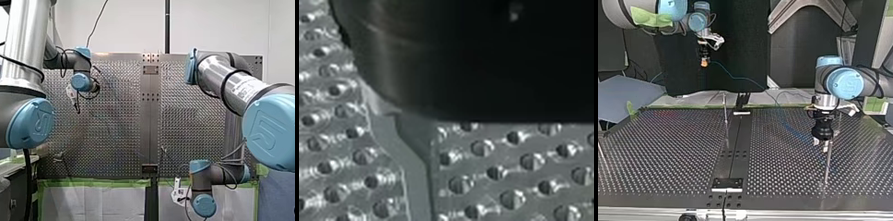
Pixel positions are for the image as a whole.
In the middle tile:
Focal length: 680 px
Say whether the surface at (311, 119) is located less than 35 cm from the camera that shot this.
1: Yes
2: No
1
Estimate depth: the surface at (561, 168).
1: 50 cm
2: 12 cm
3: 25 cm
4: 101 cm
3
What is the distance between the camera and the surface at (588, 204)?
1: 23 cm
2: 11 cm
1
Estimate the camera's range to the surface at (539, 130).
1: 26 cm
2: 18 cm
1
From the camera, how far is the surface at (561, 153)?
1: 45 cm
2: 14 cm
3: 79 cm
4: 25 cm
4
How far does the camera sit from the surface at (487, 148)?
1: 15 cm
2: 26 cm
2
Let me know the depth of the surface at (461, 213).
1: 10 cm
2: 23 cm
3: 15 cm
2
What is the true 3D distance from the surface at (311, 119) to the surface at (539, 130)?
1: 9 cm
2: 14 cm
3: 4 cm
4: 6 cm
1
